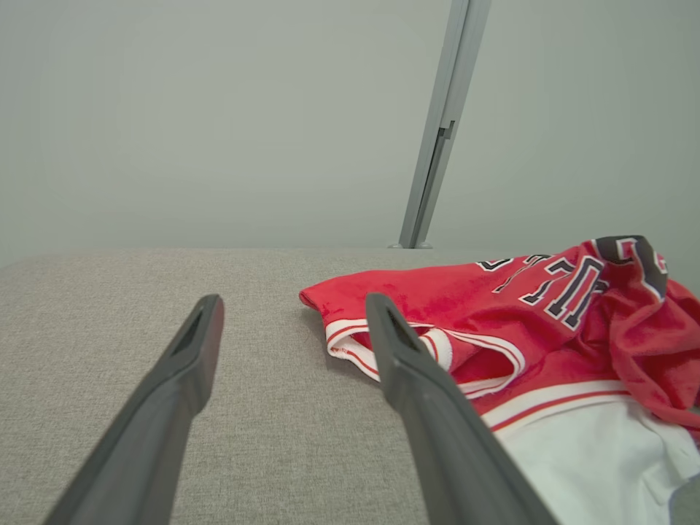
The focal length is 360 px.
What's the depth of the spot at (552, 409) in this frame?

9.9 in.

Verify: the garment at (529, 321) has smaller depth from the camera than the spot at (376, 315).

No.

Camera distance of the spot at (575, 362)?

11.0 in.

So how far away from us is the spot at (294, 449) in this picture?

8.5 in.

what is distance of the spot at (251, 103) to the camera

25.0 in.

